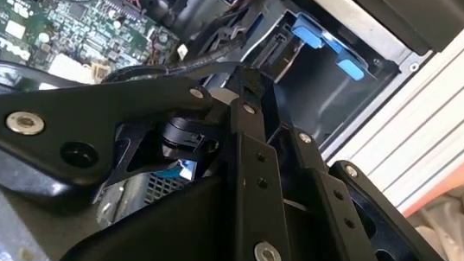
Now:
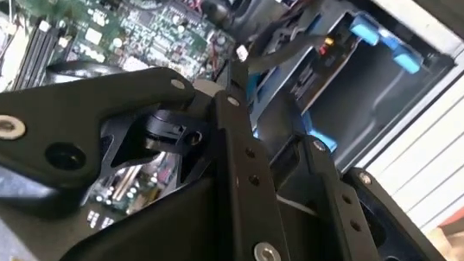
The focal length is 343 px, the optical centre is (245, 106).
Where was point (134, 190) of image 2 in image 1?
hidden
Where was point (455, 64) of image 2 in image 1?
[400, 71]
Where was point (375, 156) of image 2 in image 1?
hidden
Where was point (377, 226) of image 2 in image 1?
on the gripper
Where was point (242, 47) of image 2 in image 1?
[183, 45]
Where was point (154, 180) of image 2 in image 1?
hidden
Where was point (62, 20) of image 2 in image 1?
out of view
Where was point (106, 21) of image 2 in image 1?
[30, 12]
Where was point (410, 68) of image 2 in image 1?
[355, 75]
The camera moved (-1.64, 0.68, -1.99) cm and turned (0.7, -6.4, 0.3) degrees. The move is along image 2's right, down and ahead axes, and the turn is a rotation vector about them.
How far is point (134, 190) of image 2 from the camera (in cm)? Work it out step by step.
In image 1: hidden, so can't triangulate
Estimated depth ≈ 41.7 cm
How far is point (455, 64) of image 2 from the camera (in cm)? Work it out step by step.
In image 1: (400, 71)
Lens distortion: small
With the camera's turn undone = (400, 71) rotated by (-0.7, 6.4, -0.3) degrees = (448, 72)
Disparity in y = 72 - 64 = 8 px, too small to triangulate
Estimated depth ≈ 18.7 cm
